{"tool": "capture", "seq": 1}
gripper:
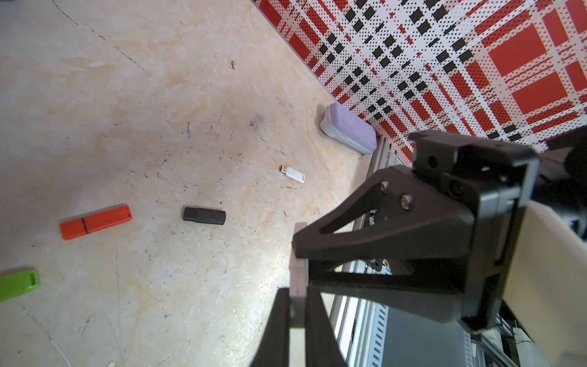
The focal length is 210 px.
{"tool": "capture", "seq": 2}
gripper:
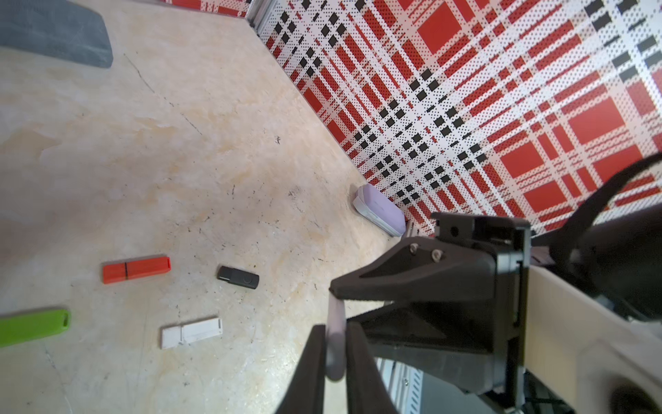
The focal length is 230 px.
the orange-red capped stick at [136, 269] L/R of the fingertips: left
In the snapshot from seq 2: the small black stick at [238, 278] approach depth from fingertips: 17.6 cm
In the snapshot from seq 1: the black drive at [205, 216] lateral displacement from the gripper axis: 12.6 cm left
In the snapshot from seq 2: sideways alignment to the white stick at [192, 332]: 15.8 cm left
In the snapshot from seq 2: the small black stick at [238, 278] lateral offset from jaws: 12.9 cm left
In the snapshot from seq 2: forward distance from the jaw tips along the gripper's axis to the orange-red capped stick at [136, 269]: 12.8 cm
